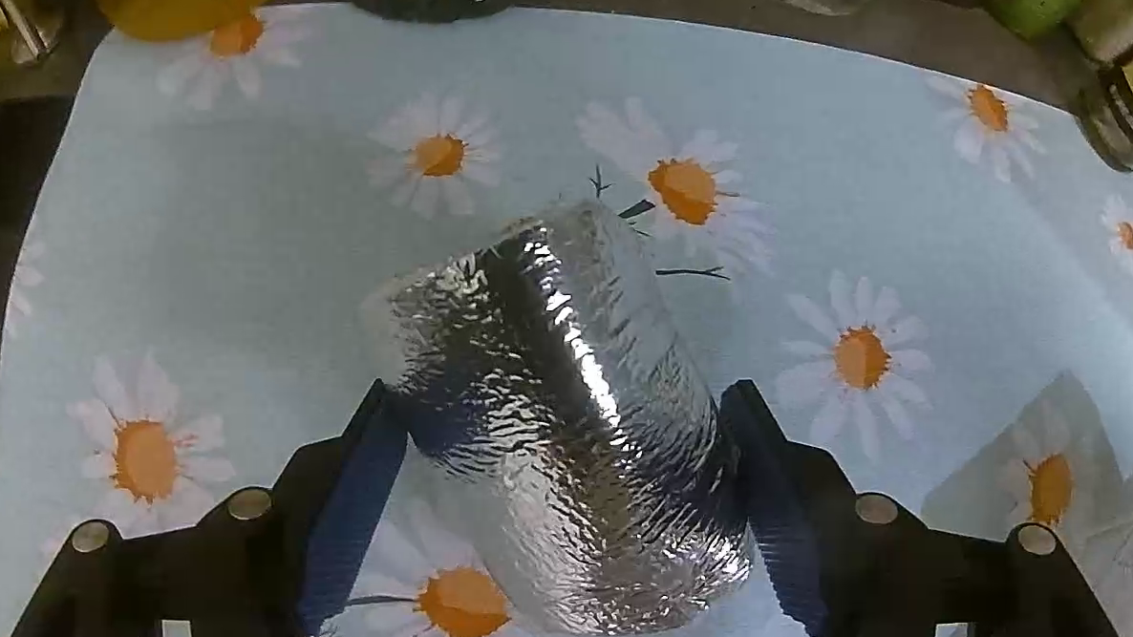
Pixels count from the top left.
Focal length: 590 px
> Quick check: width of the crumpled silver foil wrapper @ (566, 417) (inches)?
1.8 inches
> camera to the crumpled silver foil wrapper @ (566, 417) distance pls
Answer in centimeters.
8.9 centimeters
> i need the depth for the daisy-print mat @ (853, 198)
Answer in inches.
7.1 inches
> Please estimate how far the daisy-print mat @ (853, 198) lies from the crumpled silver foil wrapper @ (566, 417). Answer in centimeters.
13.7 centimeters
